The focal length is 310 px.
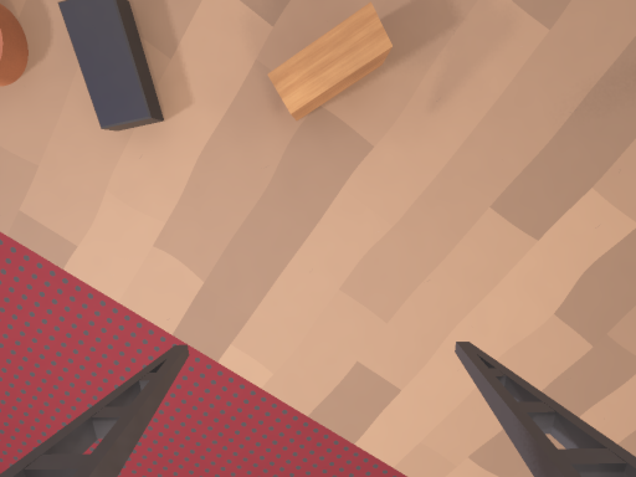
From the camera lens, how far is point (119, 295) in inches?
11.15

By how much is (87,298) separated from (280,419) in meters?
0.962

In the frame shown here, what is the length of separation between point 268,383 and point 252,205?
175 millimetres

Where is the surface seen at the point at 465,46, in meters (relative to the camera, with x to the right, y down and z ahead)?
(0.107, -0.140, 0.224)

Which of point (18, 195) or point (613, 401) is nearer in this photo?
point (18, 195)

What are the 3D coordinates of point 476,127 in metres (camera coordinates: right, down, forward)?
(0.122, -0.086, 0.237)

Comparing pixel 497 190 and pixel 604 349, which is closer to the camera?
pixel 497 190

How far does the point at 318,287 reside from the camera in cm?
27.5

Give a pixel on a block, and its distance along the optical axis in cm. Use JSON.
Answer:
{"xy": [332, 62], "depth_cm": 19.3}

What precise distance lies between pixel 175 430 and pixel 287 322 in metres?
1.516

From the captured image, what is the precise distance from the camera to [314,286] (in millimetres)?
275

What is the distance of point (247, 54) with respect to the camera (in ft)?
0.753

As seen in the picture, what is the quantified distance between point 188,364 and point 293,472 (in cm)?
72.8

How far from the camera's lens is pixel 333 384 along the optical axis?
0.983 ft

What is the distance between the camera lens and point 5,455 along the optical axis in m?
1.481

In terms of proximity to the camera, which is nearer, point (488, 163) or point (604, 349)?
point (488, 163)

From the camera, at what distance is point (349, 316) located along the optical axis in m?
0.281

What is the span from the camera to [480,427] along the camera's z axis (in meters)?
0.307
